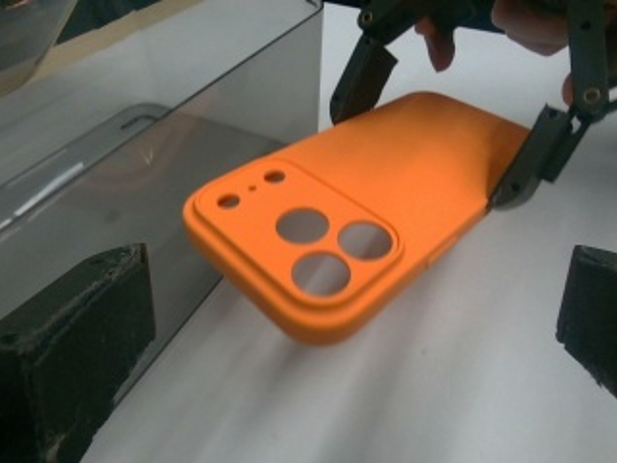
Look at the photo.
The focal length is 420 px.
i need the depth for the surface at (85, 188)
(in inches)
Answer:
4.7 in
Given 3 in, is the surface at (218, 375) nearer the camera than that? Reply YES or NO.
Answer:
NO
distance from camera to the surface at (400, 411), in inches?
Answer:
6.6 in
What distance separates the surface at (201, 413) from the camera, in inches?
Answer:
6.6 in
From the camera, how far is the surface at (157, 352), in inches?
Answer:
7.2 in
How much distance separates the camera from the surface at (218, 51), in inches?
Answer:
10.7 in
At what distance from the camera does the surface at (174, 26) appear, in inches?
Answer:
10.9 in
How far are the surface at (218, 51) and the surface at (201, 413) from each other, in inches?
Answer:
8.6 in
